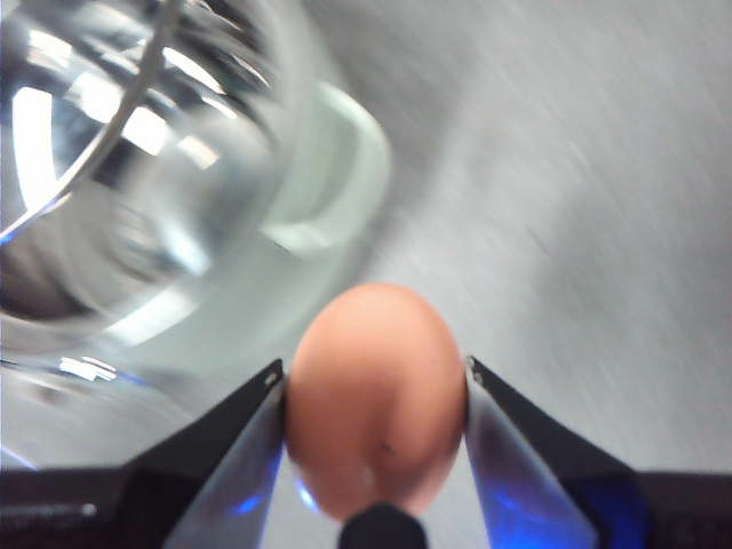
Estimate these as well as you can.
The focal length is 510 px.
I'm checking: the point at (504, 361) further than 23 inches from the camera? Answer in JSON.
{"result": false}
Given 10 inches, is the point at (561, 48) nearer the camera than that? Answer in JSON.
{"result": false}
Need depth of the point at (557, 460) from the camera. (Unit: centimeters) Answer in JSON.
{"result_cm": 8.4}
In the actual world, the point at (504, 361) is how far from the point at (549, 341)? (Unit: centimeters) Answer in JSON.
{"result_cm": 2.9}
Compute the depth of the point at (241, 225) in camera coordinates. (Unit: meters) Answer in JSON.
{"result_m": 0.212}
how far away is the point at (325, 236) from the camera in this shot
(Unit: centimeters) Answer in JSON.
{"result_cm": 22.1}
